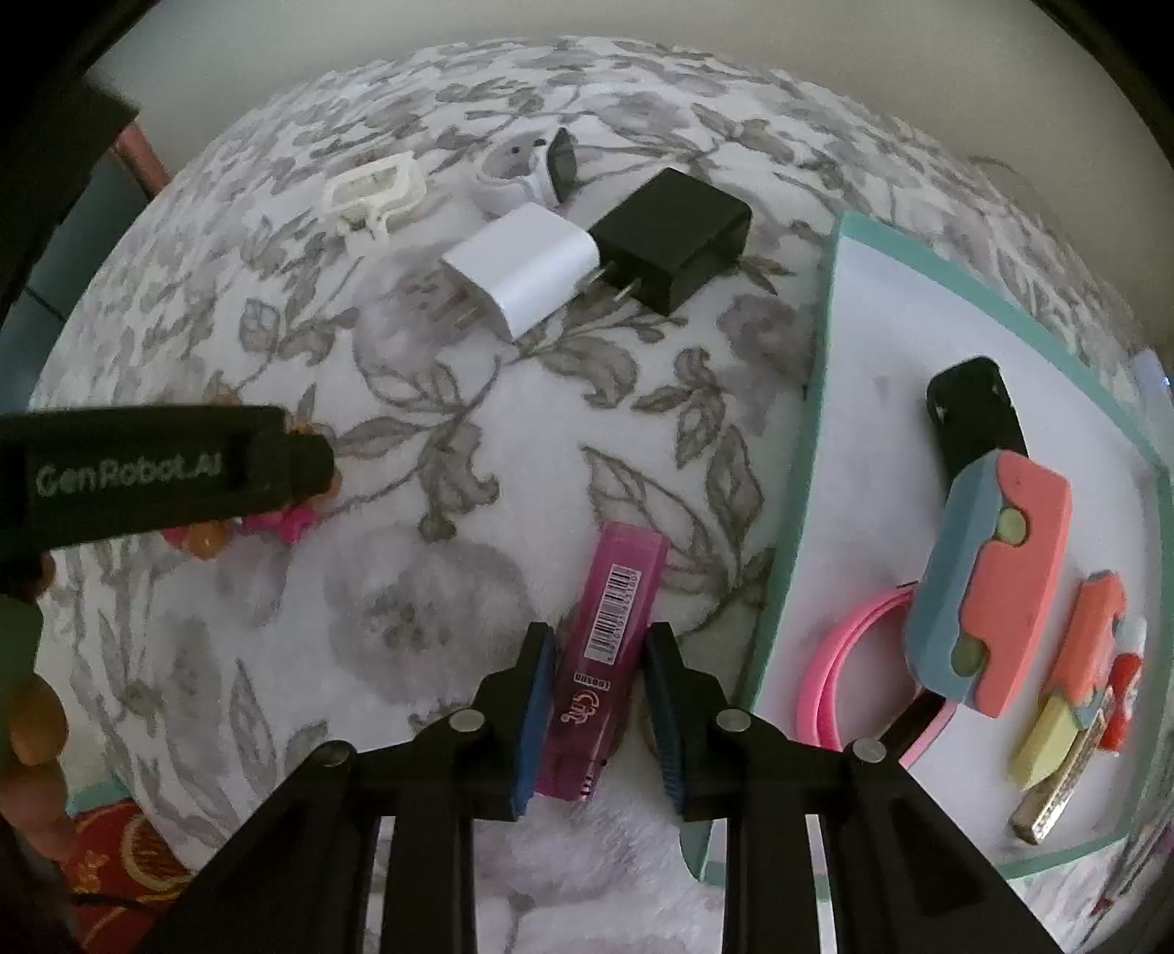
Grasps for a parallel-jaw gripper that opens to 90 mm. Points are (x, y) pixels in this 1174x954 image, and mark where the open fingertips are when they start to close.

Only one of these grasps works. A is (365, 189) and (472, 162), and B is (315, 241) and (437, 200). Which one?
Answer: B

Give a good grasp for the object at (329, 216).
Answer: [[315, 236], [442, 192]]

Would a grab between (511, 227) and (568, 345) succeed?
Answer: Yes

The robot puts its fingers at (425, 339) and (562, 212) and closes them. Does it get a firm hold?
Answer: Yes

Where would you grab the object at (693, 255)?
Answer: [[580, 225], [661, 343]]

